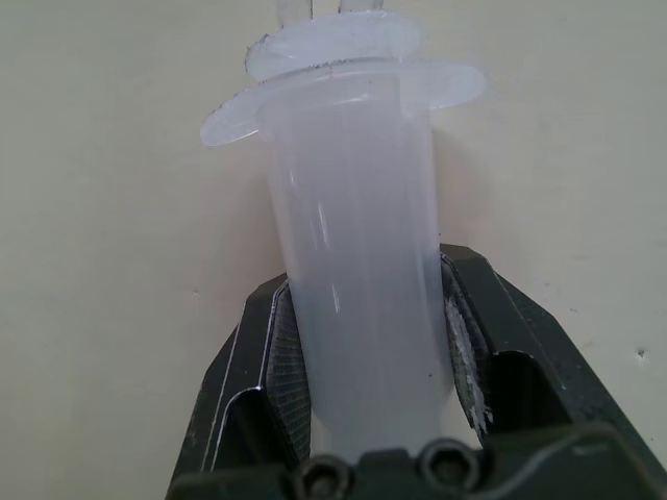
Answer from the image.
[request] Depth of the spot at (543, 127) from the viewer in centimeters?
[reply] 10.2 centimetres
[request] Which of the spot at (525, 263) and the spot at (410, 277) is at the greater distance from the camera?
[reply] The spot at (525, 263)
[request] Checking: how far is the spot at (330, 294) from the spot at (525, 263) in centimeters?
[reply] 5.5 centimetres
